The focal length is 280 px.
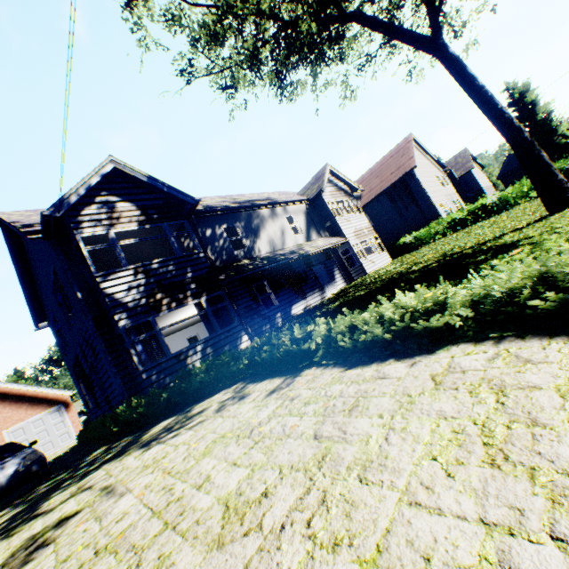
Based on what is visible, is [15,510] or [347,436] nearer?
[347,436]

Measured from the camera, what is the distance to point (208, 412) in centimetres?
535

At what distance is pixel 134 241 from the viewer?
10711 mm

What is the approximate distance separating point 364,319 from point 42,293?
58.6ft

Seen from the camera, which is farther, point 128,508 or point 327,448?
point 128,508

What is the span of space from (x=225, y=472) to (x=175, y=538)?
705 millimetres

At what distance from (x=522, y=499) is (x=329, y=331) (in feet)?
12.2

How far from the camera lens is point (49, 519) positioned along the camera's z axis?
3787 mm

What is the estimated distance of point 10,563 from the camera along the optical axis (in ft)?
10.2

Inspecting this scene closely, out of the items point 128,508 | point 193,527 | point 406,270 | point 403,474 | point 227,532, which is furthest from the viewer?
point 406,270

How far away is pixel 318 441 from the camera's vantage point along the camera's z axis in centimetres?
270

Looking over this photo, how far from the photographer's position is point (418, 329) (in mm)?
3750

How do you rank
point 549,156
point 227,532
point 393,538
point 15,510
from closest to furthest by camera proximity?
point 393,538
point 227,532
point 15,510
point 549,156

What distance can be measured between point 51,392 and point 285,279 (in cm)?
2079

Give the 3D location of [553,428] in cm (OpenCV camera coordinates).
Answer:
(161, 86, 170)

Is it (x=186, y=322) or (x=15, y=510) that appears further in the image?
(x=186, y=322)

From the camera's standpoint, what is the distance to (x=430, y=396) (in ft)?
8.53

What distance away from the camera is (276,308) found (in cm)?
1491

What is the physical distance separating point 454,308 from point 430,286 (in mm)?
2448

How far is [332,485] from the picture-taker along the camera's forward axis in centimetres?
206

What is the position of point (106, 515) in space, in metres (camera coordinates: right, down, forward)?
(-2.00, 2.58, 3.19)

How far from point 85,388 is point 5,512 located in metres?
9.20

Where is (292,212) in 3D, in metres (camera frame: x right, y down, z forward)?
(0.57, -4.90, 19.23)
